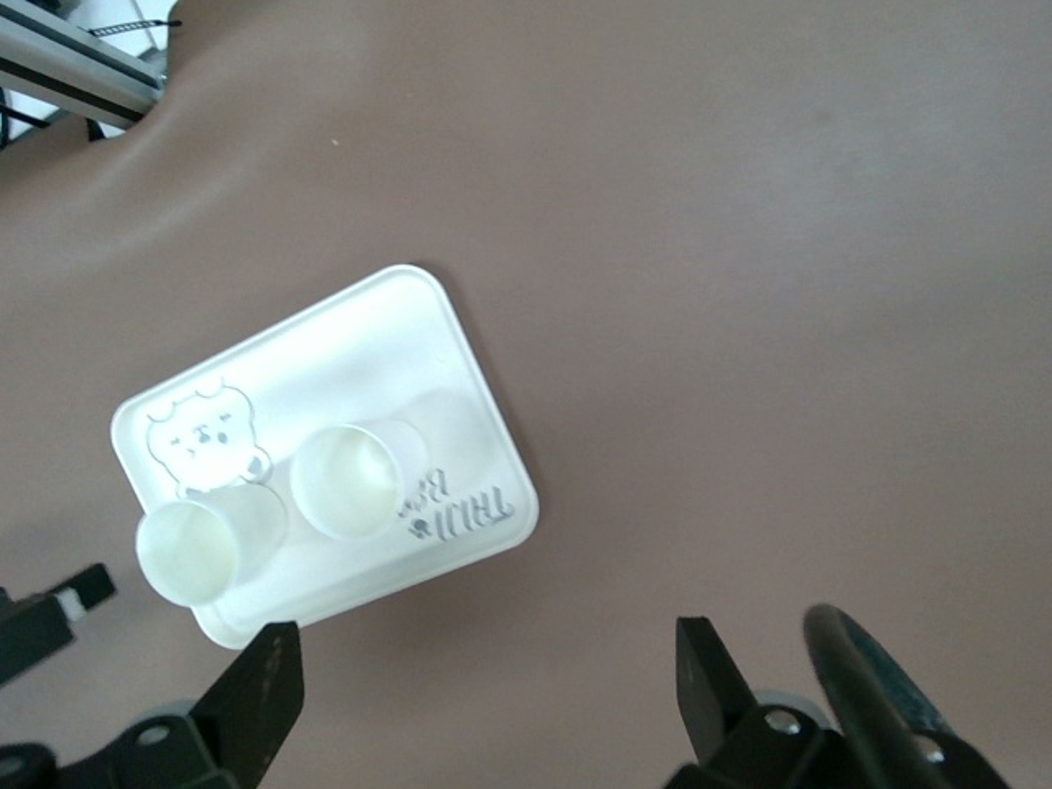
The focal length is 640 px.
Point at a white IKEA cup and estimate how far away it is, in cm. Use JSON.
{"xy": [203, 543], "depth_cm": 44.0}
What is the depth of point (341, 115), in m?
0.452
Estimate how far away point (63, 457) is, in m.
0.530
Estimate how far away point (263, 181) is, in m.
0.468
